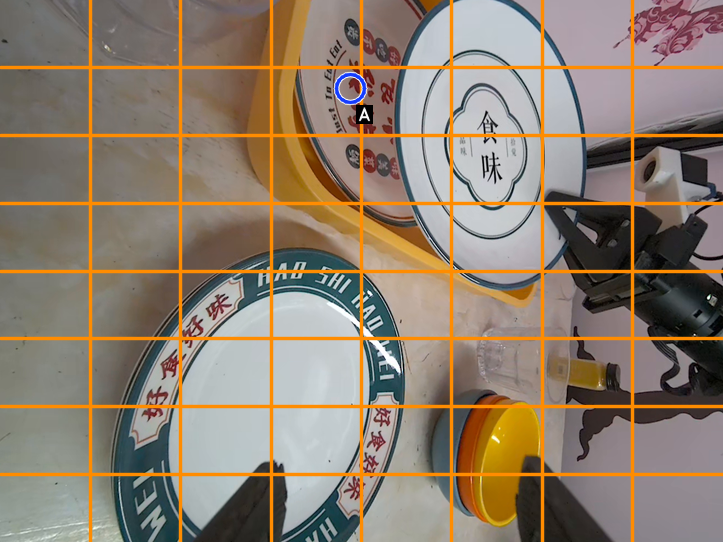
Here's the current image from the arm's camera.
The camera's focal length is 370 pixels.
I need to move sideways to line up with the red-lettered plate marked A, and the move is 33 mm left.
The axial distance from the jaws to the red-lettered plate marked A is 261 mm.
